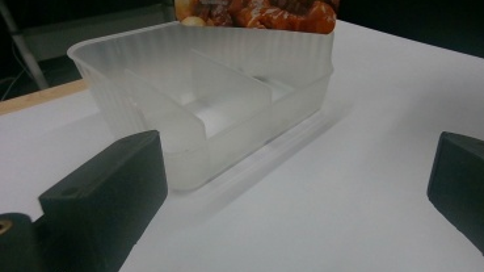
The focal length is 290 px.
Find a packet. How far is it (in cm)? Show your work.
Location: (302, 12)
Edges: (176, 13), (336, 13)
Size in pixels = 336 − 176 = 160 px
True size ≈ 16.4 cm
Distance = focal length × true size / size in pixels = 290 × 16.4 / 160 = 29.7 cm
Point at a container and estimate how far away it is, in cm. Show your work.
Location: (219, 86)
Edges: (99, 105), (320, 105)
Size in pixels = 320 − 99 = 221 px
True size ≈ 22.6 cm
Distance = focal length × true size / size in pixels = 290 × 22.6 / 221 = 29.7 cm
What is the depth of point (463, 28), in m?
0.66
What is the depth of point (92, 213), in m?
0.06
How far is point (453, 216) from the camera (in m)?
0.09
